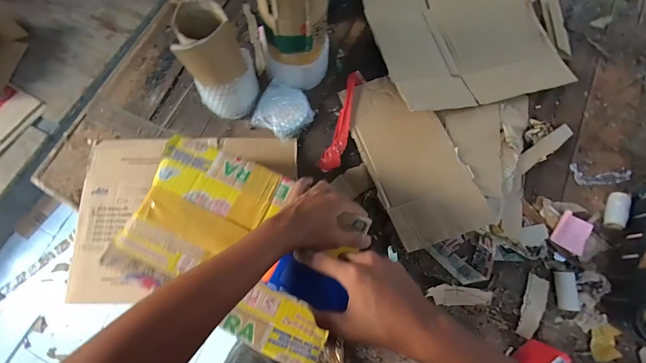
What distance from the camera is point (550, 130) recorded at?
66.9 cm

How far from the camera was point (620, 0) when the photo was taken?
79.1 centimetres

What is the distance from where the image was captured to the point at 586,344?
579 millimetres

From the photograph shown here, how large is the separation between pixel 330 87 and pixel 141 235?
0.494m

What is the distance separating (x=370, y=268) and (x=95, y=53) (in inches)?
67.46

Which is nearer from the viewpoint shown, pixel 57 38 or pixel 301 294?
pixel 301 294

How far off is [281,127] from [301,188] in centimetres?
25.1

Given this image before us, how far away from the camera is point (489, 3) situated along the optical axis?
2.530 feet

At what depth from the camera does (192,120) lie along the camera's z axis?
0.689 metres

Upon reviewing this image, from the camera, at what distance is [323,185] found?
46.7 cm

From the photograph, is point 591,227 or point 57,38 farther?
point 57,38

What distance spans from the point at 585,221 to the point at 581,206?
0.034m

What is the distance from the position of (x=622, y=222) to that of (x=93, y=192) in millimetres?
1069

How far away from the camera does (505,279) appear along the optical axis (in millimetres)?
607

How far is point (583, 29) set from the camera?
77.6cm

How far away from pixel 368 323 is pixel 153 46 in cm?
78.3

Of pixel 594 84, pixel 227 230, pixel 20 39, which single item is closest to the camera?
pixel 227 230

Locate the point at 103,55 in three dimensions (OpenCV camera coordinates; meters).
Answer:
(-1.013, -0.583, 1.409)

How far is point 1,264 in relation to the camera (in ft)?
4.212

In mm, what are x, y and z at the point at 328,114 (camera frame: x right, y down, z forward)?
(12, -153, 702)

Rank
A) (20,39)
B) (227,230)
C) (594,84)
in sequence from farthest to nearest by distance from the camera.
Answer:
(20,39)
(594,84)
(227,230)

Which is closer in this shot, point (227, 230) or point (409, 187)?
point (227, 230)

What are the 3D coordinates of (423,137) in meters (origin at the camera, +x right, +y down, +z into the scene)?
(0.211, -0.092, 0.646)
